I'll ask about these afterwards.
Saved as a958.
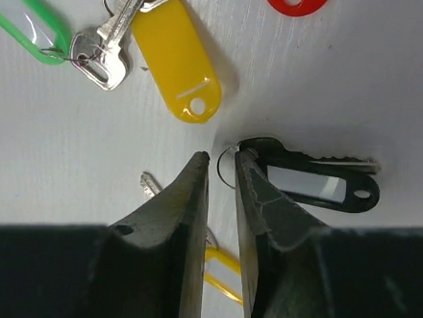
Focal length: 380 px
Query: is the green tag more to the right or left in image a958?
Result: Left
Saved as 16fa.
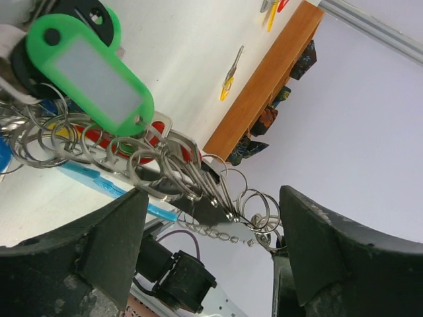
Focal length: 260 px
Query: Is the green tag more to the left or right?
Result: Left
